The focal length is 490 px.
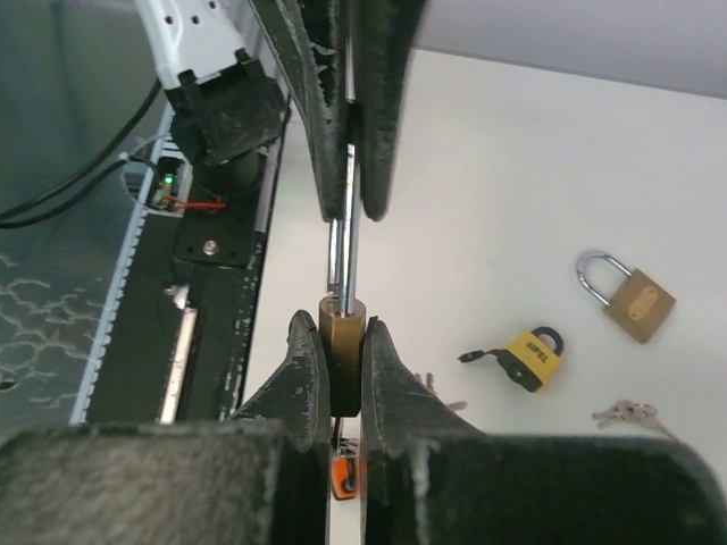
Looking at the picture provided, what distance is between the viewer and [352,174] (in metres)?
0.118

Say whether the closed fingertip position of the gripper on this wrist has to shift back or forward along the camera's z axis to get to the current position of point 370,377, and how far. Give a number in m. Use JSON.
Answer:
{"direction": "back", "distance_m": 0.052}

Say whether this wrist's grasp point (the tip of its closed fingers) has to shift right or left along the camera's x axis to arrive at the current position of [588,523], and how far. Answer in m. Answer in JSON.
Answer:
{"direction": "right", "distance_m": 0.019}

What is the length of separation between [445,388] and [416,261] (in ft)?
0.426

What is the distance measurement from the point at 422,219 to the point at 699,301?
313 mm

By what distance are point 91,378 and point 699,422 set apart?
55.5 centimetres

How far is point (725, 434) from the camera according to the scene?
1.539 feet

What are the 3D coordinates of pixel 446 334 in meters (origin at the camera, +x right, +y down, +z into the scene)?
(0.079, 0.059, 0.470)

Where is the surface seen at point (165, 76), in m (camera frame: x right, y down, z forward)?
(-0.149, -0.147, 0.364)

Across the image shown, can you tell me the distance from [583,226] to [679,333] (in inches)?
5.78

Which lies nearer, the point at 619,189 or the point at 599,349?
the point at 599,349

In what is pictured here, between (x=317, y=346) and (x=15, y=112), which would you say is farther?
(x=15, y=112)

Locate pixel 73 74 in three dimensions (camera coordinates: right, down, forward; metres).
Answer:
(-0.324, -0.221, 0.535)

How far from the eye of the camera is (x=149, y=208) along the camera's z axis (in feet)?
1.559

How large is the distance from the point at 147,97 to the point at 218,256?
206 millimetres

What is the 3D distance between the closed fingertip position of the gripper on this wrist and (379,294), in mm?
329

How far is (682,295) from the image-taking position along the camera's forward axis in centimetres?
53.1

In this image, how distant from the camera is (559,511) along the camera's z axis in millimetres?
31

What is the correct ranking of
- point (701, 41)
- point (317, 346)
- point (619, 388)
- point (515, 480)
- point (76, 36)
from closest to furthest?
point (515, 480), point (317, 346), point (619, 388), point (76, 36), point (701, 41)

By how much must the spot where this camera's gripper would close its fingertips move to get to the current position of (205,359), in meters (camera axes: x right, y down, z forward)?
(-0.134, 0.059, 0.275)

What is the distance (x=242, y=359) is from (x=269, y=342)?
2.8 cm

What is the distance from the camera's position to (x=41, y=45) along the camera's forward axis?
545 mm

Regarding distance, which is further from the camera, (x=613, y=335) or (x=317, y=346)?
(x=613, y=335)

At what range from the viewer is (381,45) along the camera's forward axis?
100 mm

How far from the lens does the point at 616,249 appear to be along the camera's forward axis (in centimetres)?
54.4

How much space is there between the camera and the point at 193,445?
0.033m

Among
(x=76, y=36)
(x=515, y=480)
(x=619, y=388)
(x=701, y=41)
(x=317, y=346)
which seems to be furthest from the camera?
(x=701, y=41)
